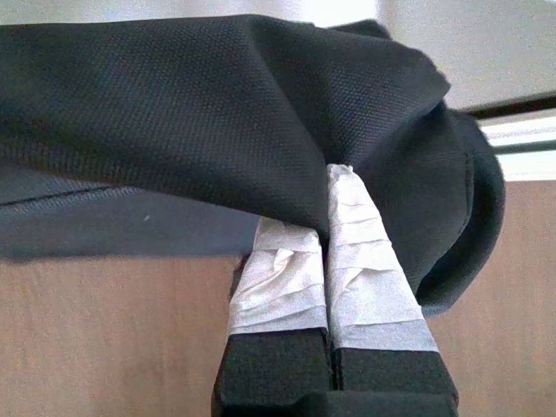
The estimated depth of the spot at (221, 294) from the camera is 27.9in.
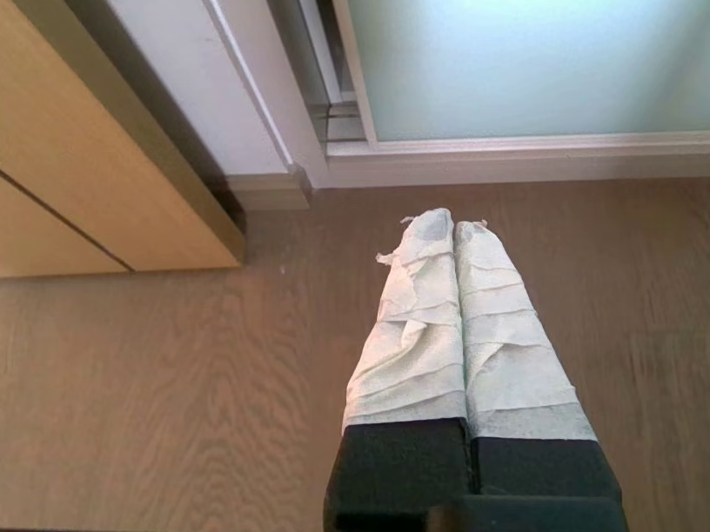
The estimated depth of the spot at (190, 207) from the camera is 23.8in.
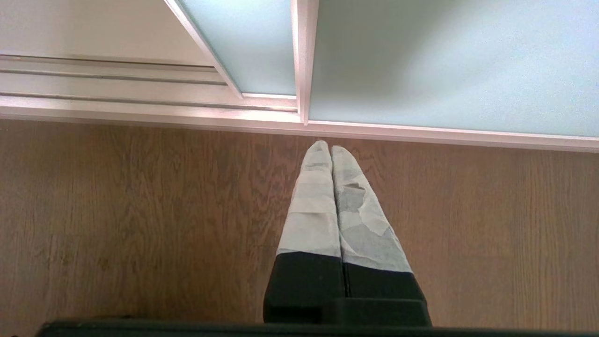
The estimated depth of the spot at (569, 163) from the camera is 23.0in.
